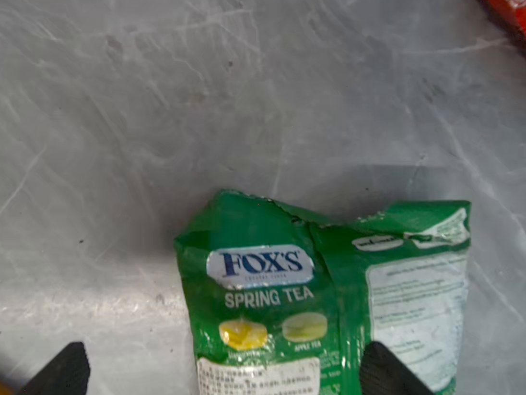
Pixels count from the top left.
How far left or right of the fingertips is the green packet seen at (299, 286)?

Looks like 0.027 metres to the right.

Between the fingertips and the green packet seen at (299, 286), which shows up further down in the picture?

The fingertips are further down in the picture.

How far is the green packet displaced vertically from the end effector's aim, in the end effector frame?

The green packet is 0.001 metres up.

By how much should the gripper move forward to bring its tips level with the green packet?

0.027 metres forward.

